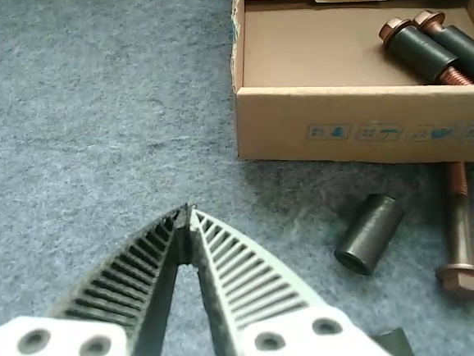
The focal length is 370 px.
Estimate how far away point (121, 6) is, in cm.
28.8
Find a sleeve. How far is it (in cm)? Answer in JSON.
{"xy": [369, 234], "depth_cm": 16.3}
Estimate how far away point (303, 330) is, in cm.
7.4
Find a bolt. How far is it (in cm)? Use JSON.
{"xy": [458, 237], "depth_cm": 16.5}
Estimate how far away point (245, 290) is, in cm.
9.0
